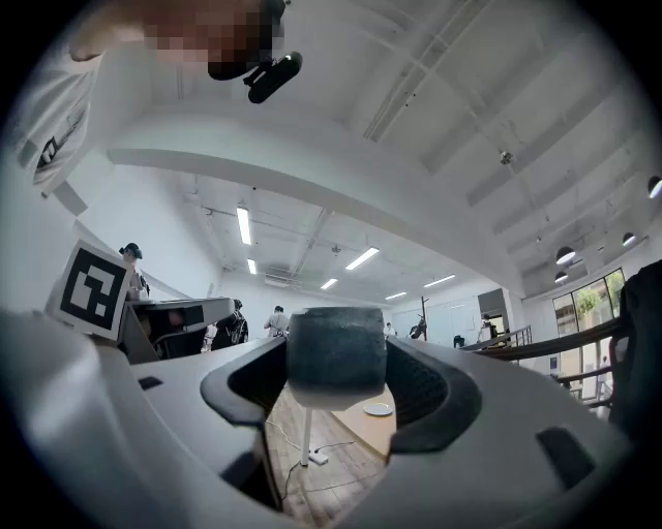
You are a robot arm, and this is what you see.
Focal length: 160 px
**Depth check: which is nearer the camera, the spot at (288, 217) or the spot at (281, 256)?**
The spot at (288, 217).

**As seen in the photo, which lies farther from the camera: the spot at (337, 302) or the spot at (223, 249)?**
The spot at (337, 302).

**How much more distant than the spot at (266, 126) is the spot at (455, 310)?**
Approx. 3.70 m.

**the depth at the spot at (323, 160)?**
Approx. 1.26 m.

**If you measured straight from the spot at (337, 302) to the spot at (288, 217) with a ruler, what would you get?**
Approx. 5.08 m.

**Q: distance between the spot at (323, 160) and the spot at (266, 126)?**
Approx. 0.70 m.

